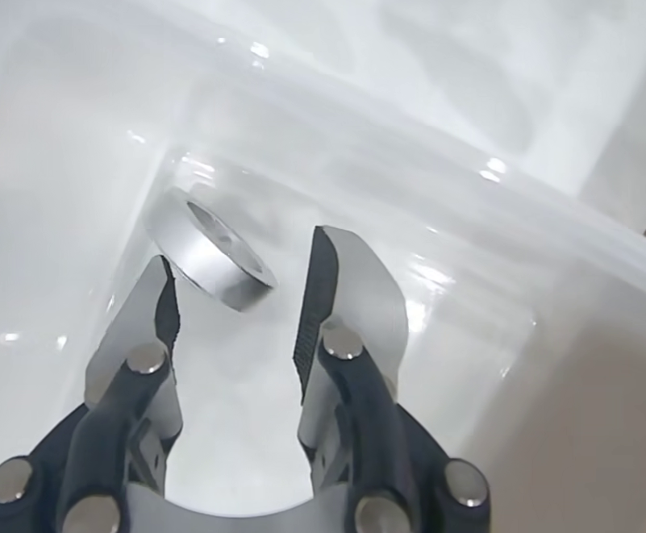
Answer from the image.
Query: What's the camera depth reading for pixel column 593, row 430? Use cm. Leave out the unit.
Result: 15.2
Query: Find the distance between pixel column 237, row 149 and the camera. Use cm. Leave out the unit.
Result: 14.5
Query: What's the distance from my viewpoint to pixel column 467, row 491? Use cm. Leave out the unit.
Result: 6.9
